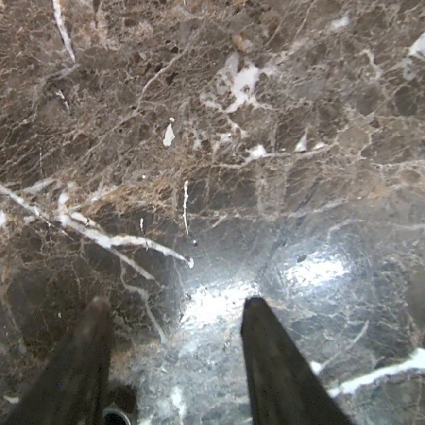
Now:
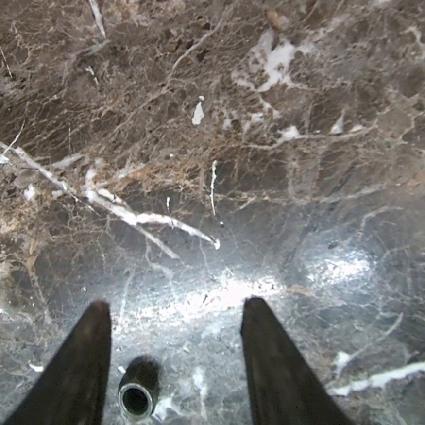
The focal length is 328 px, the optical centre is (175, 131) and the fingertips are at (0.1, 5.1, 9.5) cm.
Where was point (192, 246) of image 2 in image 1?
[167, 266]
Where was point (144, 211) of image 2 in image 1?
[119, 233]
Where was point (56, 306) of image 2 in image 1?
[31, 334]
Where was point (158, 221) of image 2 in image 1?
[132, 242]
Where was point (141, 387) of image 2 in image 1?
[119, 411]
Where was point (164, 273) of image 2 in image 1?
[139, 295]
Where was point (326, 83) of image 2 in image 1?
[289, 103]
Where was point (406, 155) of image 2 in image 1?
[365, 169]
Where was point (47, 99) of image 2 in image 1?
[17, 124]
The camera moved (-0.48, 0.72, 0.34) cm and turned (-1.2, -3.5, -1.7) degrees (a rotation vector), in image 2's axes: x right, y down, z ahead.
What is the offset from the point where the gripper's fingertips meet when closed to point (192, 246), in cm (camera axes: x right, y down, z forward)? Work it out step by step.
Same point in image 1: (167, 266)
Lens distortion: small, but non-square pixels can throw off triangulation
Depth ≈ 18.2 cm
Right of the camera ≈ 0.9 cm
Down from the camera ≈ 6.0 cm
From the fingertips = (right, down, depth) - fingertips = (0.9, 6.0, 18.2) - (0.1, 5.1, 9.5) = (0.8, 0.9, 8.7) cm
If I closed now, would that point be between the fingertips? no
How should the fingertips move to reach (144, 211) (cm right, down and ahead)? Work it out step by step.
Same point in image 1: (119, 233)
Lens distortion: small, but non-square pixels can throw off triangulation
Depth ≈ 18.7 cm
Right of the camera ≈ -1.8 cm
Down from the camera ≈ 4.3 cm
From the fingertips = (right, down, depth) - fingertips = (-1.8, 4.3, 18.7) - (0.1, 5.1, 9.5) = (-1.9, -0.8, 9.2) cm
If I closed now, would that point be between the fingertips? no
